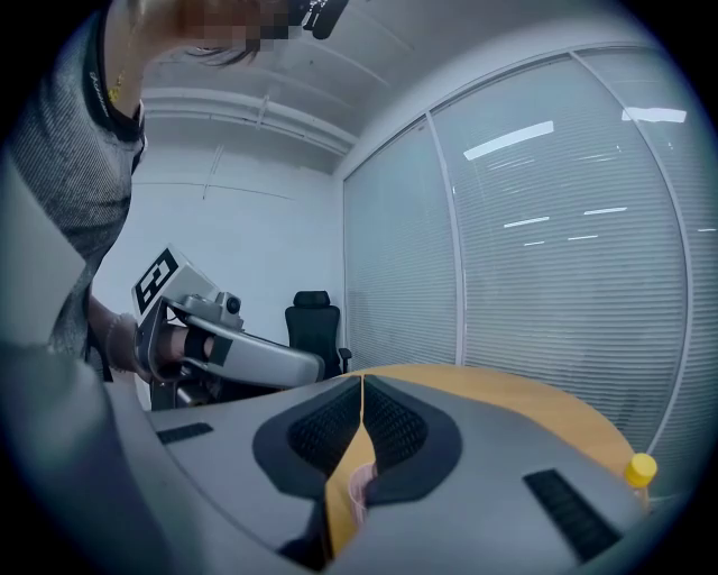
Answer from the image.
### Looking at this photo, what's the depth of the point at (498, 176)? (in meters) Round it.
roughly 0.6 meters

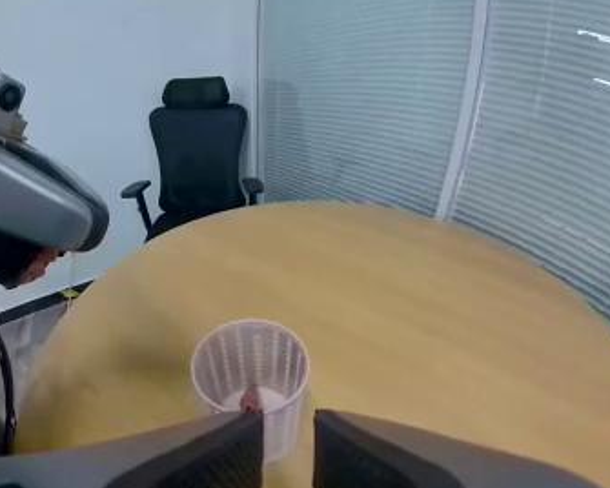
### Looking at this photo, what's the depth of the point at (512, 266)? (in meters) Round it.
roughly 0.6 meters

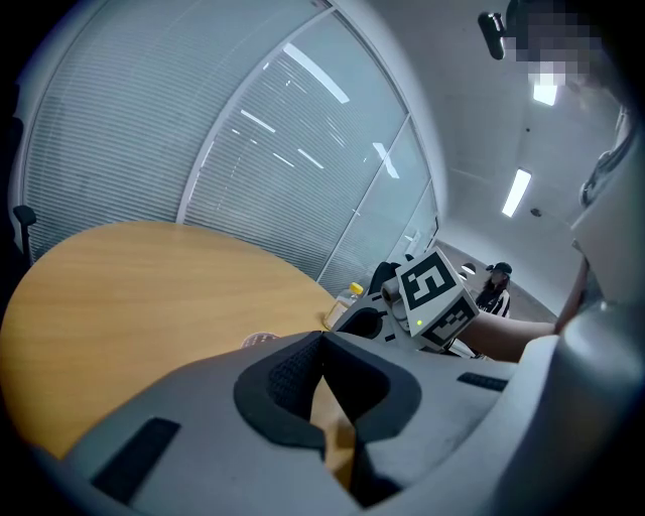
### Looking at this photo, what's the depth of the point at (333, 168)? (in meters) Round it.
roughly 0.9 meters

